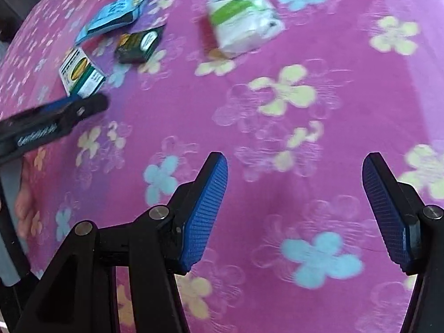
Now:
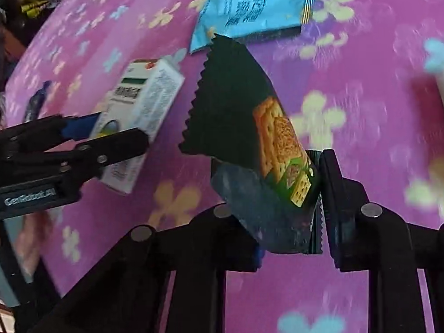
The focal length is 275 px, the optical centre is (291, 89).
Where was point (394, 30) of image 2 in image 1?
out of view
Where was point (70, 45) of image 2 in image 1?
[10, 105]
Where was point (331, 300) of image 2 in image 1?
[167, 144]
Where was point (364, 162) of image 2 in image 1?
[174, 67]
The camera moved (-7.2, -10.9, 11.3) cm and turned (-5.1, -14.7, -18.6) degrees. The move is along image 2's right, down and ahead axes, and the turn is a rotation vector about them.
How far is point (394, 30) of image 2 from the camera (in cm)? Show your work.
In image 1: out of view, so can't triangulate
Estimated depth ≈ 19.2 cm
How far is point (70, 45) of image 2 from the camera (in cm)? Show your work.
In image 1: (10, 105)
Lens distortion: too large to triangulate
Estimated depth ≈ 41.7 cm
